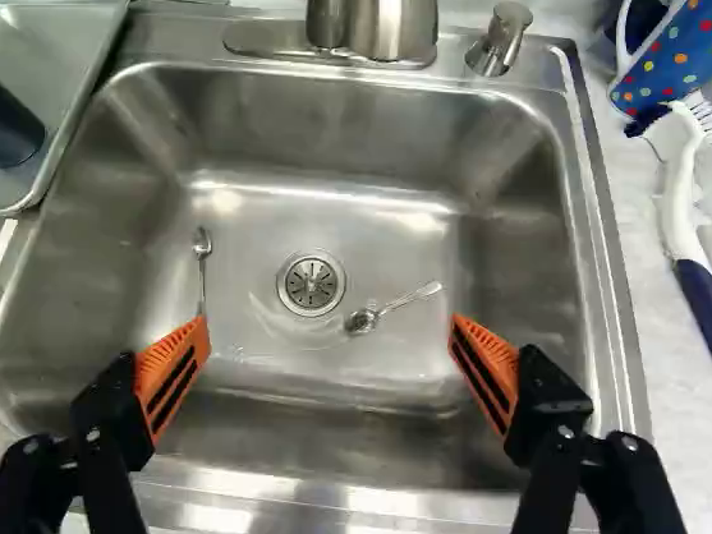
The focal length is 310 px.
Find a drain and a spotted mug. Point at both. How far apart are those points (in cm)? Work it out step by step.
Drain: at (309, 277), depth ~ 50.2 cm
Spotted mug: at (662, 60), depth ~ 28.6 cm
Offset in the image plane ~ 42.6 cm
Depth offset = 50.2 - 28.6 = 21.6 cm
Total distance = sqrt(offset in the image plane**2 + depth offset**2) = sqrt(42.6**2 + 21.6**2) = 47.8 cm
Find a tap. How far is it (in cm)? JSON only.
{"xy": [491, 55], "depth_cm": 34.6}
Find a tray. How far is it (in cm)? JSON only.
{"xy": [42, 35], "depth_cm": 38.3}
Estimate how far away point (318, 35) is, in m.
0.338
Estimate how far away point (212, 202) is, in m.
0.522
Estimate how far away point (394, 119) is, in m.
0.402
